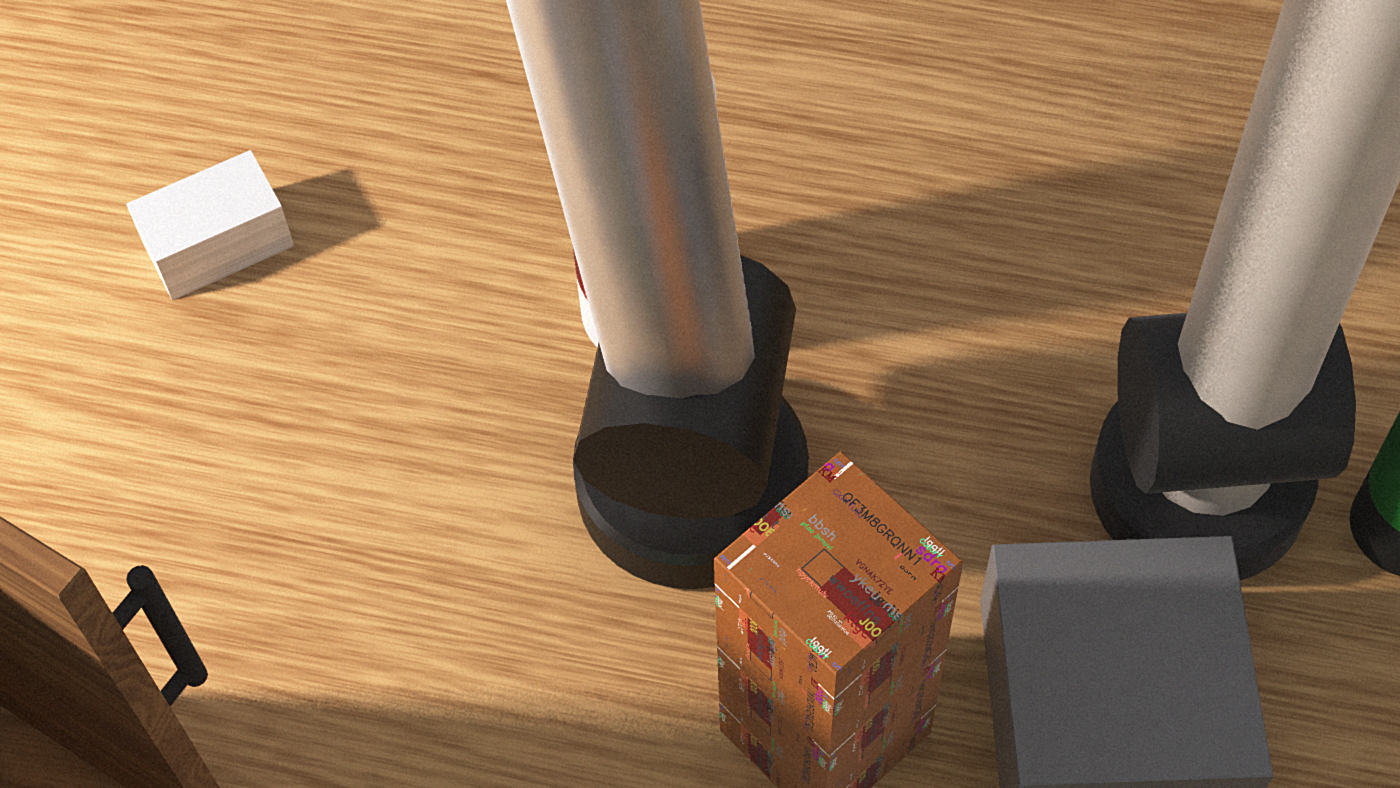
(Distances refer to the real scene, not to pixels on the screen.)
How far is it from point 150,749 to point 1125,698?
43.3 cm

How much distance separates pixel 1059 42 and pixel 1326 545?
344mm

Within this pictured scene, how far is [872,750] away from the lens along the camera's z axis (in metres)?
0.986

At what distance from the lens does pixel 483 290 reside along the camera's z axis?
118.4cm

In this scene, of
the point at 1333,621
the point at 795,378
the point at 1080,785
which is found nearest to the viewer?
the point at 1080,785

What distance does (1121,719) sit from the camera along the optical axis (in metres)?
0.983

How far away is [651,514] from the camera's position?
1073mm

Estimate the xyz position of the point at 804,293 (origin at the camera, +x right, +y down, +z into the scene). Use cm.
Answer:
(5.7, -5.5, 117.8)

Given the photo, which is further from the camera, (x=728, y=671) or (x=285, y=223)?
(x=285, y=223)

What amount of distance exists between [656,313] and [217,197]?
0.362 meters

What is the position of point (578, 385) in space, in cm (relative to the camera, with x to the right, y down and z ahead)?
(-6.5, -0.5, 115.2)

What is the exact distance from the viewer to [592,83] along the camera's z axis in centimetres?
78.3

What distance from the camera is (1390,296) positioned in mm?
1169

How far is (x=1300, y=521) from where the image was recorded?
3.500 feet

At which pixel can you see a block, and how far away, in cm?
(211,224), 116.3 cm

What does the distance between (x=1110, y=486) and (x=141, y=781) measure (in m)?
0.487

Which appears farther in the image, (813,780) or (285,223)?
(285,223)

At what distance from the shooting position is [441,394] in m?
1.151
